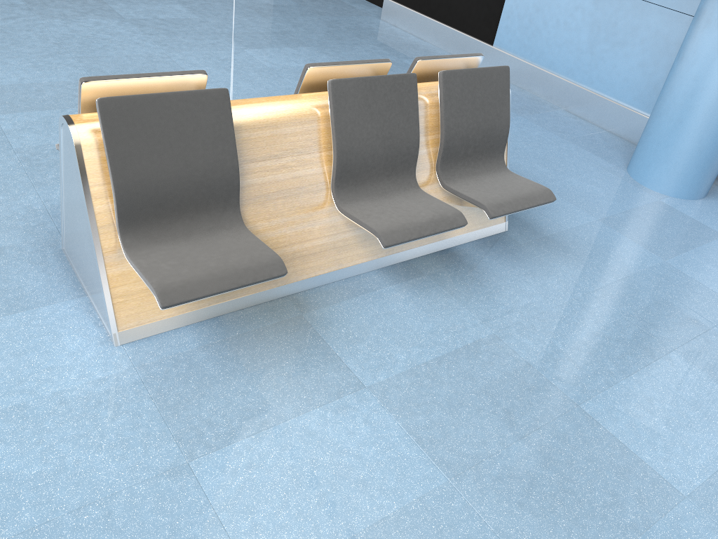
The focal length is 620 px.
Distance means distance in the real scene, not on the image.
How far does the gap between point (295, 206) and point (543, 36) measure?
403 centimetres

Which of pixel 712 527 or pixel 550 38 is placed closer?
pixel 712 527

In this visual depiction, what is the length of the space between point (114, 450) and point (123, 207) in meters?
0.85

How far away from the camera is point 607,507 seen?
2170 mm

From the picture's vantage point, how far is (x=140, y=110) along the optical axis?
2.22m

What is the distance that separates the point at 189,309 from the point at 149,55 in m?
3.41

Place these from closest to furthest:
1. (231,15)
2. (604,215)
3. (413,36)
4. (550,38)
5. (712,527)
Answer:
(712,527) < (604,215) < (550,38) < (231,15) < (413,36)

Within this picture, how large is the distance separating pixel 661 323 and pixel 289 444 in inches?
80.5

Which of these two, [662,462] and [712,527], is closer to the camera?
[712,527]

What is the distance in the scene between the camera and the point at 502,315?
2.98 m

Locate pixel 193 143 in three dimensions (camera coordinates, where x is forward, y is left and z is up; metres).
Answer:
(2.35, 0.63, 0.48)

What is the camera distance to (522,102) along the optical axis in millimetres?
5676

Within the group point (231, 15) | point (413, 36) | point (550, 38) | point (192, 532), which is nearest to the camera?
point (192, 532)

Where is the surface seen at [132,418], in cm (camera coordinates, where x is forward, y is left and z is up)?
(216, 79, -52)

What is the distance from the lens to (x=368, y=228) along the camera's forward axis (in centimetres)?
268

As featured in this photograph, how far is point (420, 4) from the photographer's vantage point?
24.2ft

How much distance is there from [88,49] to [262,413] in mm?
4068

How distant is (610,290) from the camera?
3317 mm

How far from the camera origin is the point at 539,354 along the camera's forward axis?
2792 millimetres

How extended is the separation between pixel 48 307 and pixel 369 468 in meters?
1.47

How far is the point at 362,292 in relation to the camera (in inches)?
117

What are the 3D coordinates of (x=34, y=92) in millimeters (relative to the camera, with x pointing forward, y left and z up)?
(4225, 2203, 1203)

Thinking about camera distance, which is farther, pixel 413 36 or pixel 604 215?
pixel 413 36
